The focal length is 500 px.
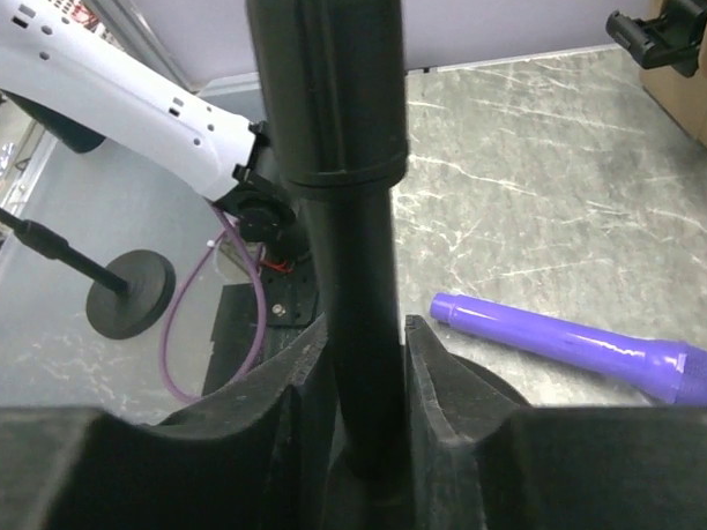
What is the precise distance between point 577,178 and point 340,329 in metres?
0.46

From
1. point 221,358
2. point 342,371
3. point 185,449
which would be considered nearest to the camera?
point 185,449

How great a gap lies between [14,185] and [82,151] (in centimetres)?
12.2

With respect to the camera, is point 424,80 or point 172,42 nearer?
point 424,80

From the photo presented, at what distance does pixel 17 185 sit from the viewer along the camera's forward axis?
792 mm

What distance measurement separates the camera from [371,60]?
0.07m

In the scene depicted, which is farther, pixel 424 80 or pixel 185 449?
pixel 424 80

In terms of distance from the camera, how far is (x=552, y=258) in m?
0.47

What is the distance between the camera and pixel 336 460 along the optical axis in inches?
4.91

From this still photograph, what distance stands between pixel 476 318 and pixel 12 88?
0.39 metres

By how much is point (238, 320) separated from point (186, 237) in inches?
5.84

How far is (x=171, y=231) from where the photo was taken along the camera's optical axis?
638 mm

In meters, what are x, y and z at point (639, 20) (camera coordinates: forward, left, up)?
(0.389, -0.233, 0.200)

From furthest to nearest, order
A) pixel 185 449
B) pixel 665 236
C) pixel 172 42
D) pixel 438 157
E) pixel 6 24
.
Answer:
1. pixel 172 42
2. pixel 438 157
3. pixel 665 236
4. pixel 6 24
5. pixel 185 449

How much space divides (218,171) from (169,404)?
0.832 feet

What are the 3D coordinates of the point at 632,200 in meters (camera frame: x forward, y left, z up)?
(0.465, -0.270, 0.063)

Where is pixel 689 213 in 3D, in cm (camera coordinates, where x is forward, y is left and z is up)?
(44.1, -31.2, 4.8)

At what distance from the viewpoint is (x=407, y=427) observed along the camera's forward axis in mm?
123

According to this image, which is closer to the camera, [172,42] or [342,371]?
[342,371]

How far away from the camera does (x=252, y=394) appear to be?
88 millimetres

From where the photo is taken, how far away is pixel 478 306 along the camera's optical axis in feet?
1.44

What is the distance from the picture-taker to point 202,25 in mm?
684

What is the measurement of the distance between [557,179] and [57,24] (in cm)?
44.4
